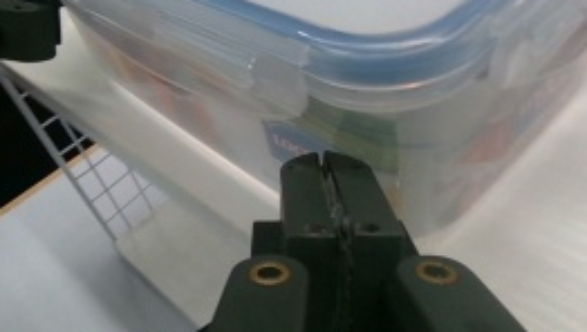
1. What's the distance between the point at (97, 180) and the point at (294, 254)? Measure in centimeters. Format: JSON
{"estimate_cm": 46}
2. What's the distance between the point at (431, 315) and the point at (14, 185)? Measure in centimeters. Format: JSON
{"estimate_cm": 137}
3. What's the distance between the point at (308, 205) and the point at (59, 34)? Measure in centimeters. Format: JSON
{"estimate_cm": 17}
